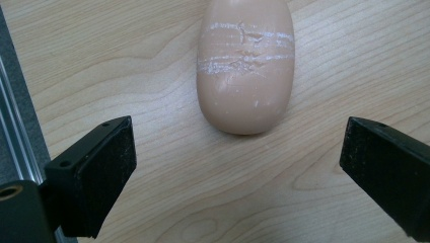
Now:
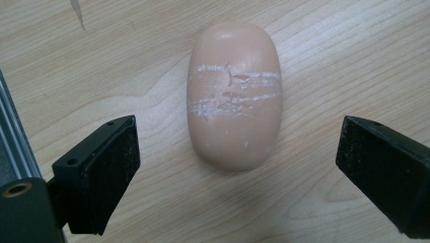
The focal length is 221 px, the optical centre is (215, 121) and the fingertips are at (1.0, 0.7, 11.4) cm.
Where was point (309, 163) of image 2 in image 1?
[318, 134]
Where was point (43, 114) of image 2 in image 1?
[47, 73]
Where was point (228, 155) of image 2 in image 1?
[237, 115]
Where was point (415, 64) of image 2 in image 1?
out of view
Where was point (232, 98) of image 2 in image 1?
[245, 56]
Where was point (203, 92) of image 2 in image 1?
[215, 50]
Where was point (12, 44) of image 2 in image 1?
[20, 0]
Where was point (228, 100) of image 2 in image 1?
[240, 58]
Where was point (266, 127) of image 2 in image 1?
[277, 87]
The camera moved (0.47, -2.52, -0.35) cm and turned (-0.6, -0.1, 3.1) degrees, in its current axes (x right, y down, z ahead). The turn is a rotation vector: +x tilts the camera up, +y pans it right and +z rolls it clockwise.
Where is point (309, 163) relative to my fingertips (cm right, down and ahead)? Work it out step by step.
In image 1: (318, 134)
Lens distortion: small
Without the rotation = (318, 134) rotated by (0.6, 0.1, -3.1) degrees = (319, 126)
Shift in y = 126 - 163 = -37 px
Pixels from centre = 126 - 121 = 5 px
Depth = (focal length * move down - pixels from centre * move ahead) / shift = (221 * (-2.52) - 5 * (-0.35)) / (-37) = (-556.92 - (-1.75)) / (-37) = -555.17 / (-37) = 15.0 cm
Right of the camera = (x - centre x) * depth / focal length = (309 - 215) * 15.0 / 221 = 6.4 cm
Down from the camera = (y - centre y) * depth / focal length = (163 - 121) * 15.0 / 221 = 2.9 cm
Offset = (right, down, depth) - fingertips = (6.4, 2.9, 15.0) - (1.0, 0.7, 11.4) = (5.4, 2.2, 3.6) cm
Is that point where the fingertips would close? no
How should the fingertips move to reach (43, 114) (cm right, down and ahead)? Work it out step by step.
In image 1: (47, 73)
Lens distortion: small
Without the rotation = (47, 73) rotated by (0.6, 0.1, -3.1) degrees = (45, 80)
Shift in y = 80 - 114 = -34 px
Pixels from centre = 80 - 121 = -41 px
Depth = (focal length * move down - pixels from centre * move ahead) / shift = (221 * (-2.52) - (-41) * (-0.35)) / (-34) = (-556.92 - 14.35) / (-34) = -571.27 / (-34) = 16.8 cm
Right of the camera = (x - centre x) * depth / focal length = (43 - 215) * 16.8 / 221 = -13.1 cm
Down from the camera = (y - centre y) * depth / focal length = (114 - 121) * 16.8 / 221 = -0.5 cm
Offset = (right, down, depth) - fingertips = (-13.1, -0.5, 16.8) - (1.0, 0.7, 11.4) = (-14.1, -1.2, 5.4) cm
Is that point where the fingertips would close? no
